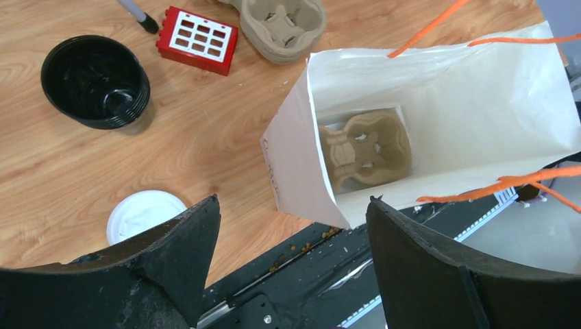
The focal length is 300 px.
Prompt: How far away from the viewer does the surface at (39, 163) sit? [millimetres]
Response: Maybe 374 millimeters.

Prompt: How far away from the viewer does the white lid at pixel (144, 215) sit? [millimetres]
Response: Maybe 370 millimeters.

Prompt: How far away from the viewer does the pulp tray at pixel (366, 147) sit? [millimetres]
Response: Maybe 481 millimeters.

